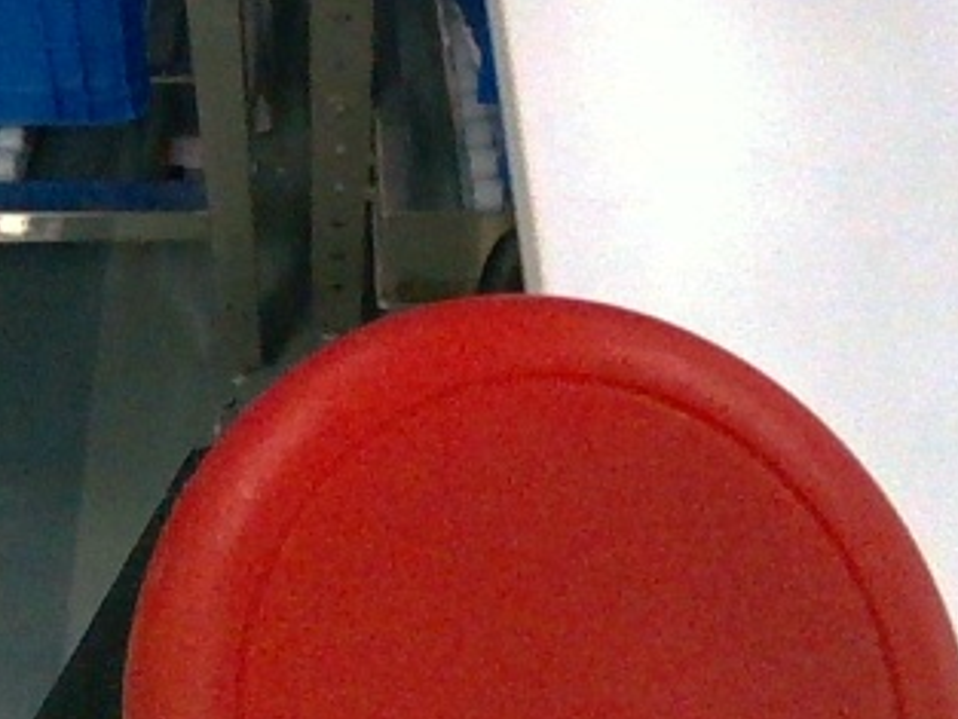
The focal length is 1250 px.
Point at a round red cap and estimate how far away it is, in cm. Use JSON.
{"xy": [549, 634], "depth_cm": 6.3}
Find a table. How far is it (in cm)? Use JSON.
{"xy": [886, 160], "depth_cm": 43.5}
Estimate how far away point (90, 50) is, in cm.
107.2
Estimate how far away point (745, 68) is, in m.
0.467
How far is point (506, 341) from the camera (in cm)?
6.7
